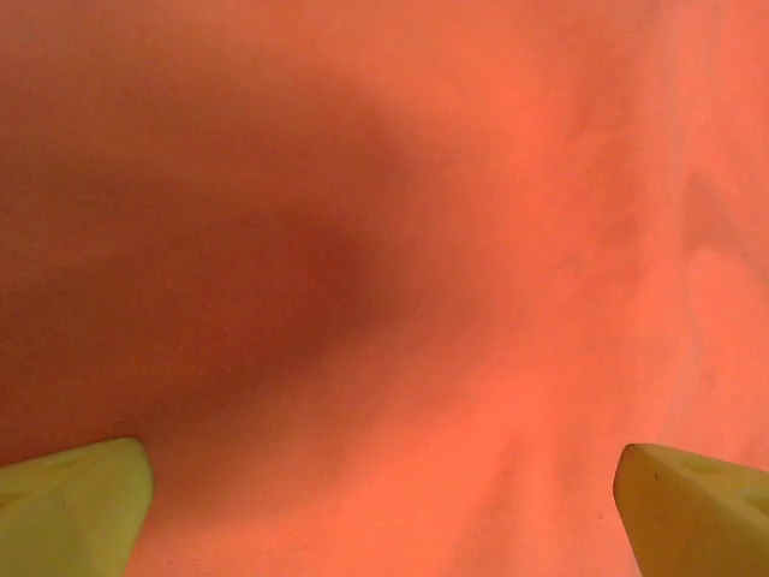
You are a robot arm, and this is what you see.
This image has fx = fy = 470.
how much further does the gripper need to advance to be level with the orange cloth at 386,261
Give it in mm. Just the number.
46
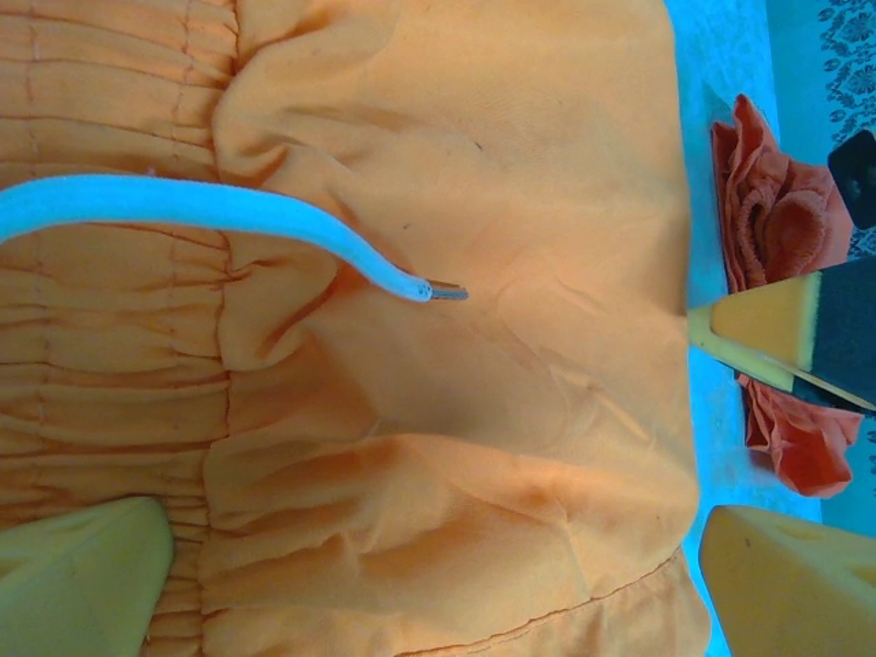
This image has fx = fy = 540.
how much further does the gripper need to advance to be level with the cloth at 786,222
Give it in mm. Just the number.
304
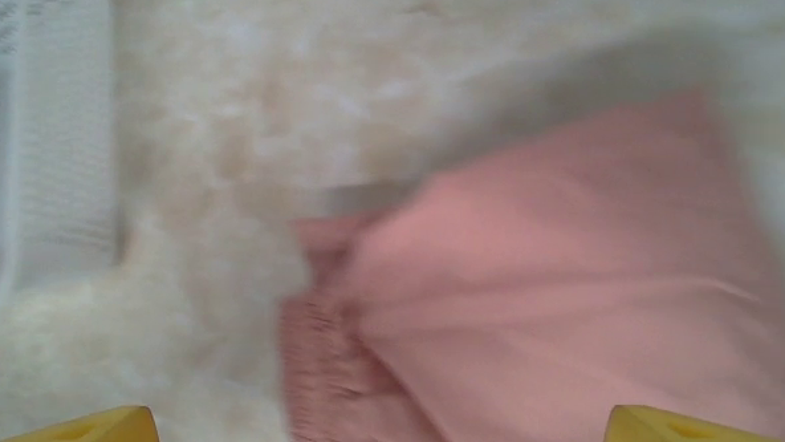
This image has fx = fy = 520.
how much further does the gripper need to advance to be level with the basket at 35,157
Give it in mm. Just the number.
294
